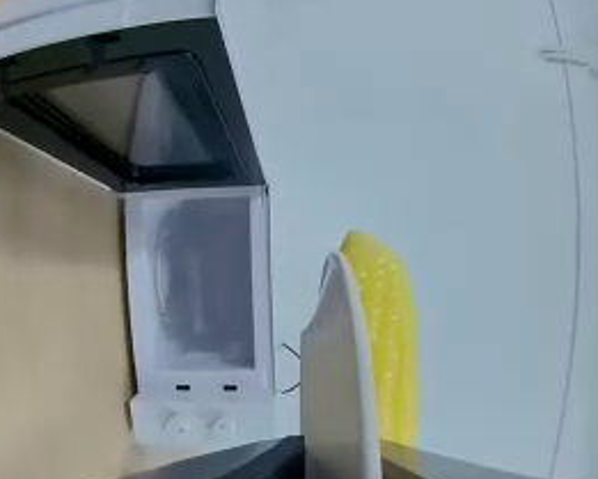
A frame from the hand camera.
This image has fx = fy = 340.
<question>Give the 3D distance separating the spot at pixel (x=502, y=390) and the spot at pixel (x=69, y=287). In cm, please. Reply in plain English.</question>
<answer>That's roughly 129 centimeters.</answer>
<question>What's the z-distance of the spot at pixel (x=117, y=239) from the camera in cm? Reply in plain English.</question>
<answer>Approximately 49 centimeters.</answer>
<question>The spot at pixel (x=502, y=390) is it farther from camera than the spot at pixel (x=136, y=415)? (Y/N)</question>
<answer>Y</answer>
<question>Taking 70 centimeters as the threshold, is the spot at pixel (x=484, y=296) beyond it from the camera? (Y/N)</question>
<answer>Y</answer>
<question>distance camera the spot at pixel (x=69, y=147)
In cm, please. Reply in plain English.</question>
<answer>Estimated at 32 centimeters.</answer>
